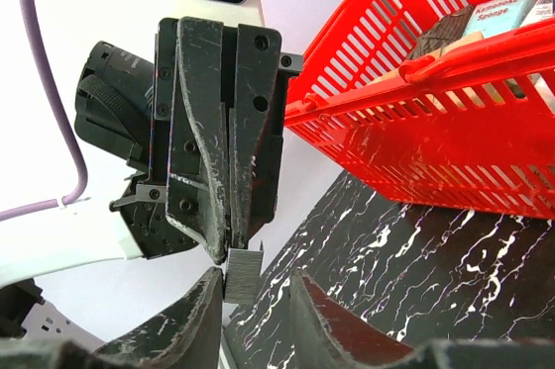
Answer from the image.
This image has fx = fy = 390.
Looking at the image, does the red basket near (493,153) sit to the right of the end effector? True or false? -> True.
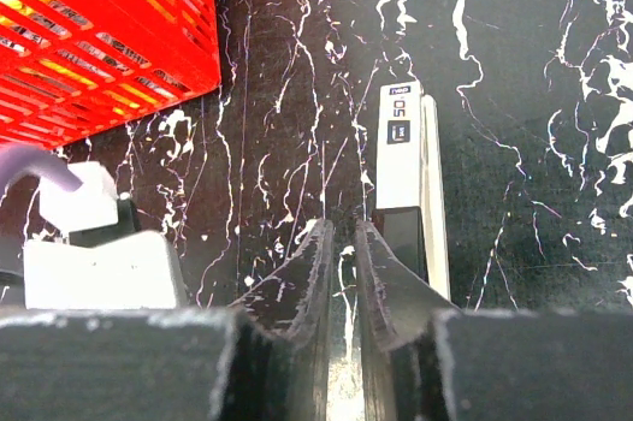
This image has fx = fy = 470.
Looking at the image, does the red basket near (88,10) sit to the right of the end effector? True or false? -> False.
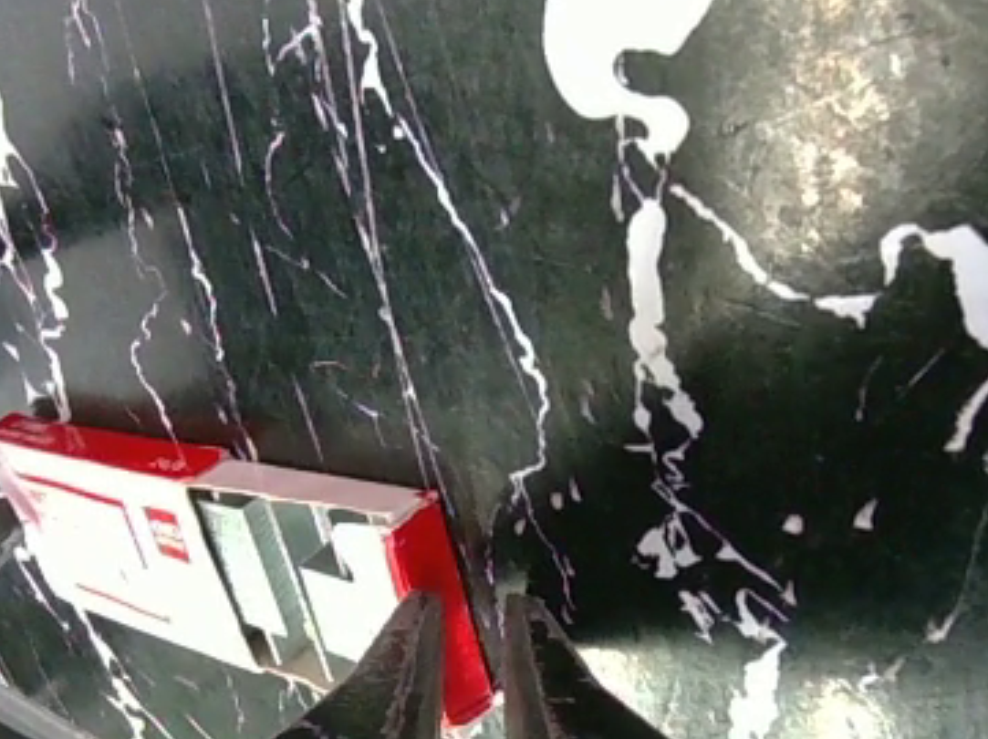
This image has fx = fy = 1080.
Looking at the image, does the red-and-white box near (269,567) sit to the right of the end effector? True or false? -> False.
